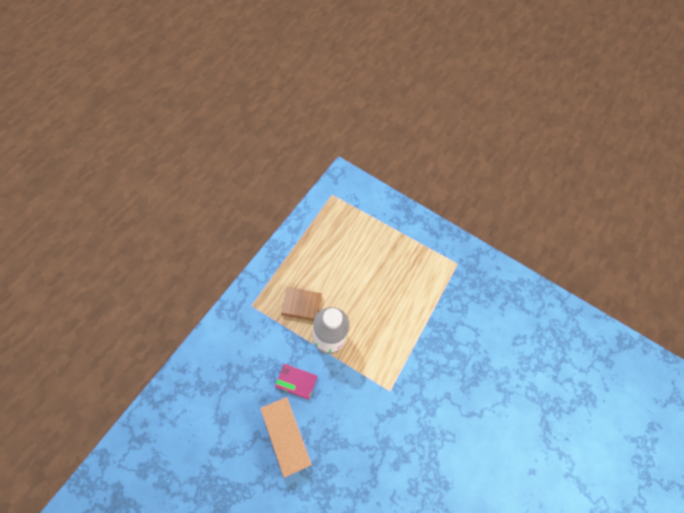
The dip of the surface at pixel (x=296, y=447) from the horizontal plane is 0°.
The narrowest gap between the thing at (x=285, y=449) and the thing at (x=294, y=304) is 14.5 centimeters.
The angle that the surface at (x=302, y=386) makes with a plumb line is 90°.
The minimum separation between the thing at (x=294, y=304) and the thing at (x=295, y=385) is 8.8 centimeters.
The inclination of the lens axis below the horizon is 65°.
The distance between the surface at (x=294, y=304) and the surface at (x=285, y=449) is 24.9 centimeters.
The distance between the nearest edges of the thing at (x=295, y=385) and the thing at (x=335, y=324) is 4.3 centimeters.
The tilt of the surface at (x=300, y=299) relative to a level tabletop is 0°.
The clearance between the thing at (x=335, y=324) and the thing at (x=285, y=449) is 10.0 centimeters.
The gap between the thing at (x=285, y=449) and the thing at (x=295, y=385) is 1.1 centimeters.
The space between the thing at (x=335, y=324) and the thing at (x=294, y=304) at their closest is 0.8 centimeters.
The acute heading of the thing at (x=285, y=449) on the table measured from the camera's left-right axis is 67°.
